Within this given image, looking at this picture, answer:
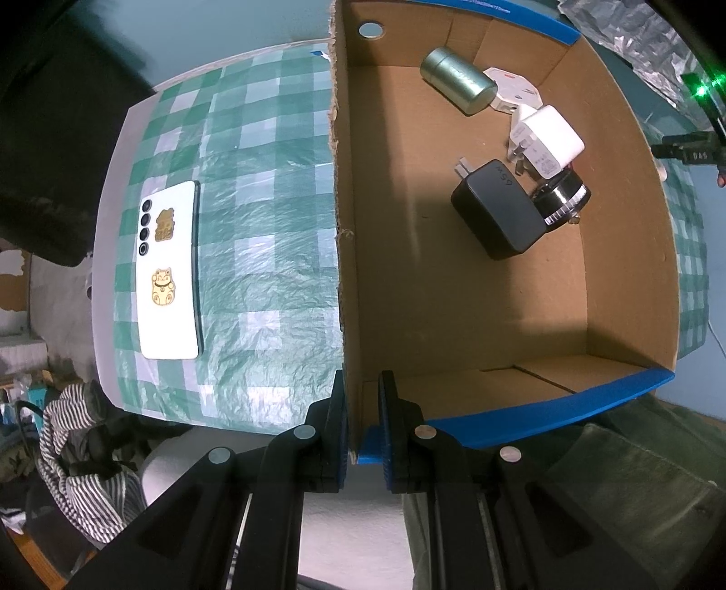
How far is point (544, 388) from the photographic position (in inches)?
5.36

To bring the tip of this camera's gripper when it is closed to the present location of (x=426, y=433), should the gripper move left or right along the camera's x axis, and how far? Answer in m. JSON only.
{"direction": "right", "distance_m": 0.020}

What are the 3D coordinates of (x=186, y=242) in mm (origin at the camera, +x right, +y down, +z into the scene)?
(-149, -53, 199)

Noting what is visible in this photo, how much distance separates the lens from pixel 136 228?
0.669 ft

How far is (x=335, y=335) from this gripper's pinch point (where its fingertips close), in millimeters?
77

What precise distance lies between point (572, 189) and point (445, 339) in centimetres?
15.2

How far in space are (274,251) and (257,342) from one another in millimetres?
71

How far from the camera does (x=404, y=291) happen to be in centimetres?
20.1

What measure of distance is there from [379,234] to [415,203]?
38 mm

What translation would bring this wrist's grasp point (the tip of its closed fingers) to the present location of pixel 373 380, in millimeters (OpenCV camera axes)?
(9, 21, 69)

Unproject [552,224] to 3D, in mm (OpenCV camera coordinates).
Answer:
(142, -60, 164)

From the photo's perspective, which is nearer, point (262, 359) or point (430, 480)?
point (430, 480)

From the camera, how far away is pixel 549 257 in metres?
0.200

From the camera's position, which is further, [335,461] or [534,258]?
[534,258]

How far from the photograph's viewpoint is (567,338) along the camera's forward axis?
0.199 meters

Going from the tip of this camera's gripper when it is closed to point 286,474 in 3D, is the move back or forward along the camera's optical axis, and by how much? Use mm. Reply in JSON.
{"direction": "back", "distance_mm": 71}

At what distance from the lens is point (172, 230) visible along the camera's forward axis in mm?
199

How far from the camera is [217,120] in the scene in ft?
0.666

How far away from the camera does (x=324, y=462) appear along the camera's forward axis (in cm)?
6.9

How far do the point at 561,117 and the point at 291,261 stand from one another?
0.254 metres

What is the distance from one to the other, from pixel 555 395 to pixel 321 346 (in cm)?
16.2

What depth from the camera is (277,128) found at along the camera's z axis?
0.203m

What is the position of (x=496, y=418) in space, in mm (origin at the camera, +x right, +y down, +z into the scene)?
(60, 50, 105)

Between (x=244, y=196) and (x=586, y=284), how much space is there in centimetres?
31.6
